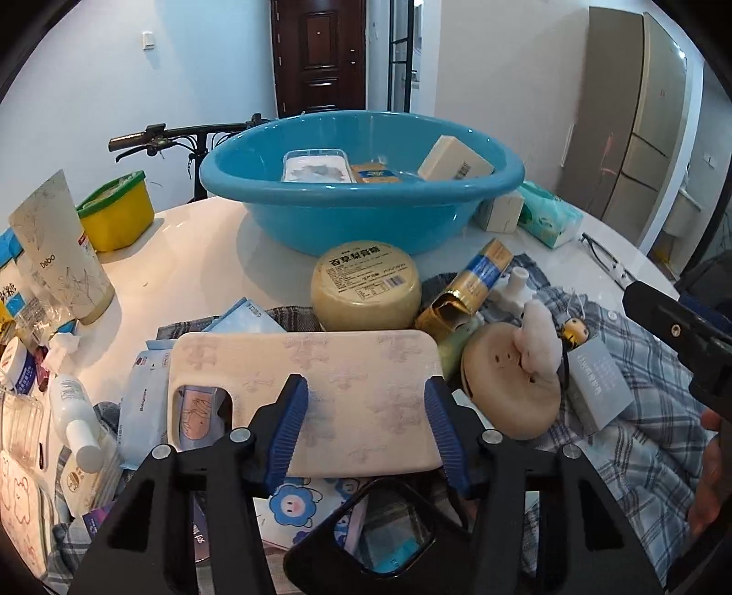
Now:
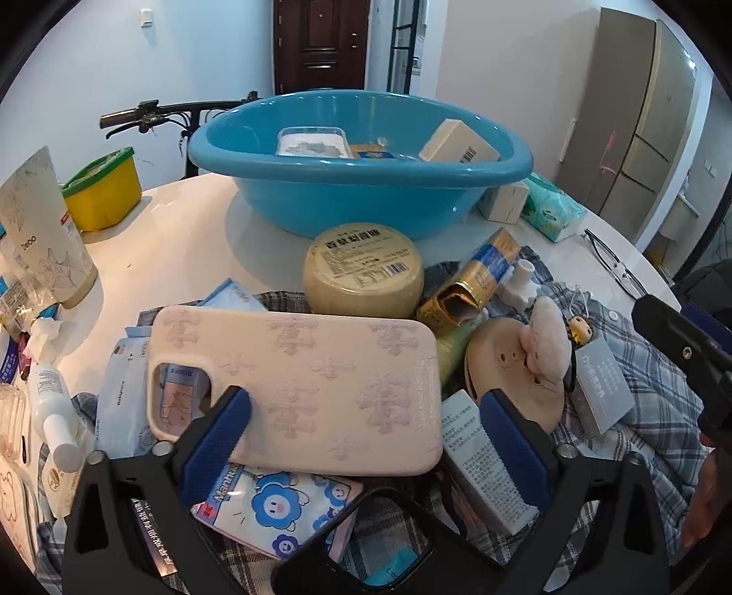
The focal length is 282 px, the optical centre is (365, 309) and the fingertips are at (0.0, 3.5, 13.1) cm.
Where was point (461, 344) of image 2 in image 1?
[458, 348]
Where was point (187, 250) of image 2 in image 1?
[201, 269]
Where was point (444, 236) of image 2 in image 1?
[442, 249]
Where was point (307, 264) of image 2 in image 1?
[314, 281]
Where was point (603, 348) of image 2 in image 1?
[599, 346]
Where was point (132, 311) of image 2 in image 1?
[151, 326]
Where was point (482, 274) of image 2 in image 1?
[474, 283]
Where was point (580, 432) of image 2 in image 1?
[580, 429]
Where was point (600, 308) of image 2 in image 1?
[598, 310]
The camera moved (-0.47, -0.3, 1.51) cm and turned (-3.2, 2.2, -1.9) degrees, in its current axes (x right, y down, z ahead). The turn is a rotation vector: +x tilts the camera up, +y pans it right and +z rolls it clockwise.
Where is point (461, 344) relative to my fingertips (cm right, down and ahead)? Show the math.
In image 1: (458, 348)
Lens distortion: small
Without the rotation = (458, 348) rotated by (3.2, -2.2, 1.9) degrees = (445, 335)
Disparity in x = 445 - 461 = -16 px
Pixels from centre = 445 - 365 = 80 px
Depth = (focal length * move right - pixels from centre * move ahead) / disparity = (282 * (-0.47) - 80 * 1.51) / (-16) = (-132.54 - 120.8) / (-16) = -253.34 / (-16) = 15.8 cm
Right of the camera: about 5.7 cm
Down from the camera: about 2.1 cm
Offset = (right, down, depth) - fingertips = (5.7, 2.1, 15.8) - (0.0, 3.5, 13.1) = (5.7, -1.4, 2.7) cm
Would the fingertips close on that exact spot? no
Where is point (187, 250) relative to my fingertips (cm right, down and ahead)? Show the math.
In image 1: (201, 269)
Lens distortion: too large to triangulate
Estimated depth: about 22.9 cm
Right of the camera: about -17.3 cm
Down from the camera: about -5.7 cm
Offset = (right, down, depth) - fingertips = (-17.3, -5.7, 22.9) - (0.0, 3.5, 13.1) = (-17.3, -9.2, 9.8) cm
Would the fingertips close on that exact spot? no
